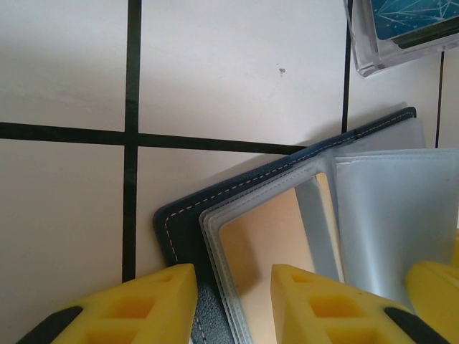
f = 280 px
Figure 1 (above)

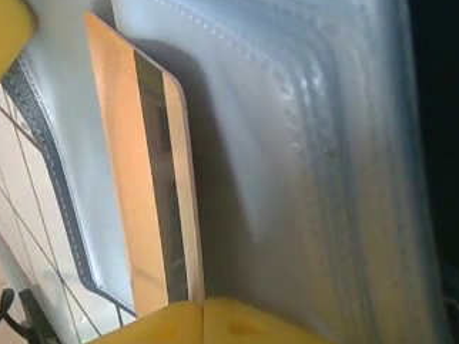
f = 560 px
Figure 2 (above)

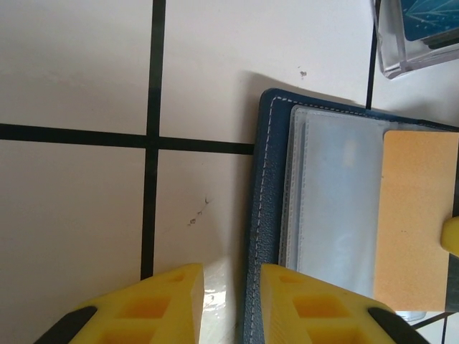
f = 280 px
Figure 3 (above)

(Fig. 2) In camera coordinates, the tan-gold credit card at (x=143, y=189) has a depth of 9.6 cm.
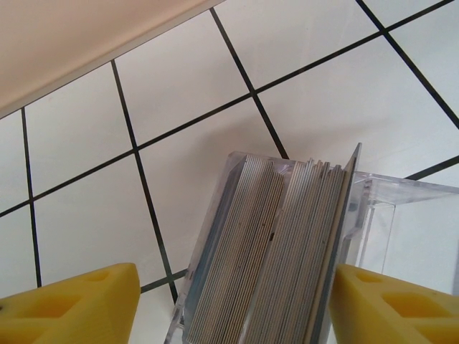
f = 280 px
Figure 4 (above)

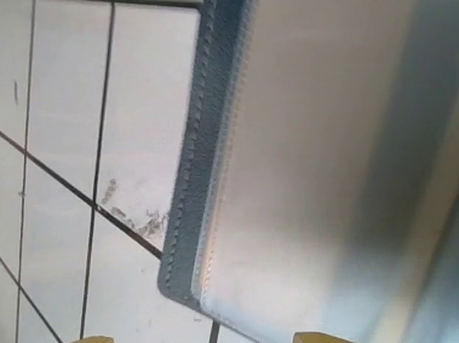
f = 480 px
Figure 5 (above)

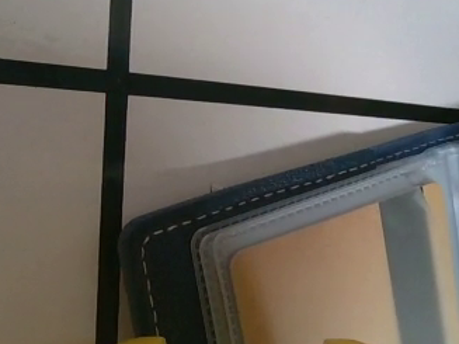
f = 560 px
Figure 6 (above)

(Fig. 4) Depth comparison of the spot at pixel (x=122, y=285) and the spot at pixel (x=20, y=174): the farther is the spot at pixel (x=20, y=174).
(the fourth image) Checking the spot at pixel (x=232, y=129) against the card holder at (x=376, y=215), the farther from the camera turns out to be the spot at pixel (x=232, y=129).
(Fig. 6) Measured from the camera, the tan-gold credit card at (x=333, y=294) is 11.0 cm away.
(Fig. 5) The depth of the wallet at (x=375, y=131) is 10.9 cm.
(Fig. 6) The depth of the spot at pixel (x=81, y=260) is 9.6 cm.
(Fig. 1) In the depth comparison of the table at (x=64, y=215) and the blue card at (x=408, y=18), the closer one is the table.
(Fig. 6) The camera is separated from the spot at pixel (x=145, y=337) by 9.0 cm.
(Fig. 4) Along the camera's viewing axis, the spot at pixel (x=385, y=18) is 19.9 cm out.
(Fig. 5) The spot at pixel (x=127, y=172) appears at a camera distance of 21.4 cm.
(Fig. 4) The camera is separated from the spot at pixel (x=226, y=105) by 21.1 cm.
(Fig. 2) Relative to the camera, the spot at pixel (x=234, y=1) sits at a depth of 7.0 cm.
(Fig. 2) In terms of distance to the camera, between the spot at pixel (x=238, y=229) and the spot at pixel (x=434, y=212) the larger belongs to the spot at pixel (x=238, y=229).
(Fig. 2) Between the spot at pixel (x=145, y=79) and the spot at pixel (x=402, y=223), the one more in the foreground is the spot at pixel (x=402, y=223).
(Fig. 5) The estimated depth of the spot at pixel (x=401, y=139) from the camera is 10.7 cm.
